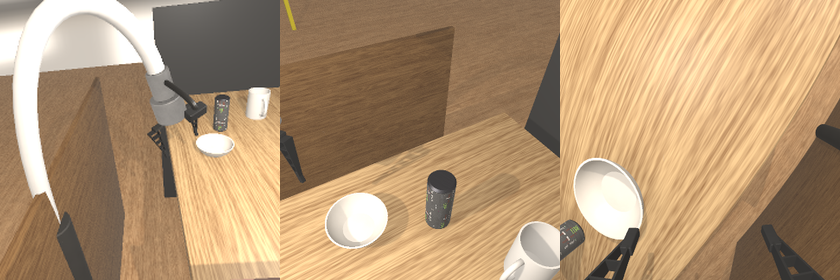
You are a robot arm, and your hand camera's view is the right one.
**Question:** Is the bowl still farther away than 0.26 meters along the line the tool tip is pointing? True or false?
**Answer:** false

